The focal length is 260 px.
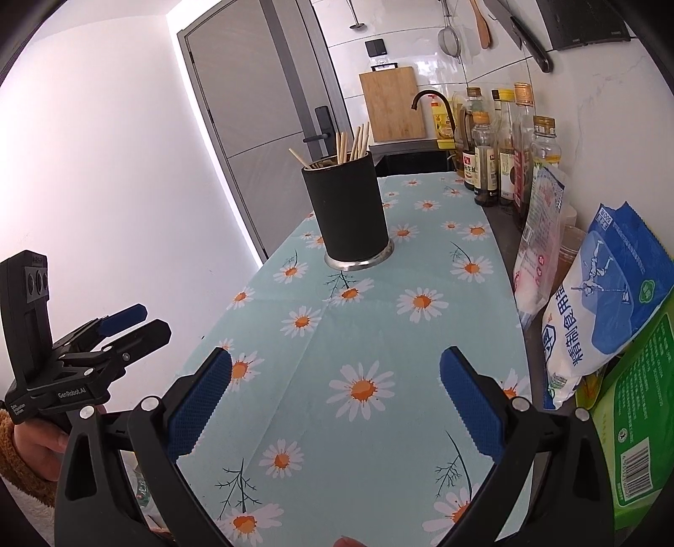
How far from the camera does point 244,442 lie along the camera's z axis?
208mm

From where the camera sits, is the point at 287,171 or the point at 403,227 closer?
the point at 403,227

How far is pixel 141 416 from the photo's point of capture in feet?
0.182

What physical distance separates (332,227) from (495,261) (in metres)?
0.246

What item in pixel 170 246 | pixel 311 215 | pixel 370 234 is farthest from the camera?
pixel 170 246

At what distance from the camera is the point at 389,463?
16.7 cm

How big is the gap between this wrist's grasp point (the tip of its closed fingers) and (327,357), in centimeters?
15.6

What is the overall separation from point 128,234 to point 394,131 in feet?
4.716

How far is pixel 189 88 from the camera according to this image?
3.825 ft

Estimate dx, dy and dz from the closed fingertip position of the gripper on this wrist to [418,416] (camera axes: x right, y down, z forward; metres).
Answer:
(0.073, 0.083, 0.065)

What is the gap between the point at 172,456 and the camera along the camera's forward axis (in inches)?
2.15

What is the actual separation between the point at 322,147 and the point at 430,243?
1108mm

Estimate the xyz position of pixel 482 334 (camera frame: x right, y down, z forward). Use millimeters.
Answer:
(158, 58, 239)

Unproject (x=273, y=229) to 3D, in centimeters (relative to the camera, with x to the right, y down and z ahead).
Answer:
(-42.5, -34.7, 174.7)

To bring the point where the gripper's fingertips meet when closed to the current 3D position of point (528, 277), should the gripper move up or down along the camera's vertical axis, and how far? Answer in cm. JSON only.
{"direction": "up", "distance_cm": 3.9}

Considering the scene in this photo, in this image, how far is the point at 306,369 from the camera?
27.1cm

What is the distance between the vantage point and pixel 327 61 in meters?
0.928

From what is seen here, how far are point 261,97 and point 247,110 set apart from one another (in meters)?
0.126

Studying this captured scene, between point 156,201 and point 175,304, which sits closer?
point 156,201

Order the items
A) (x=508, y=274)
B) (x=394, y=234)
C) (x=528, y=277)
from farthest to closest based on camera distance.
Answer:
(x=394, y=234) → (x=508, y=274) → (x=528, y=277)

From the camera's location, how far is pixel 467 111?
43.2 centimetres

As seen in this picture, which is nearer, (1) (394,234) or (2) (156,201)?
(1) (394,234)

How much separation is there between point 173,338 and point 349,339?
4.688 feet

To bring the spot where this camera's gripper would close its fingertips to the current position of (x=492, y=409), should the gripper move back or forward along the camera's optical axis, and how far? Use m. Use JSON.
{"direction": "back", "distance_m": 0.067}

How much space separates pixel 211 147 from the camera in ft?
4.729

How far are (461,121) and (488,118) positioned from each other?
0.365 ft

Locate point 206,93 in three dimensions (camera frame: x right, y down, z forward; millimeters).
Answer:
(-823, -1198, 1189)
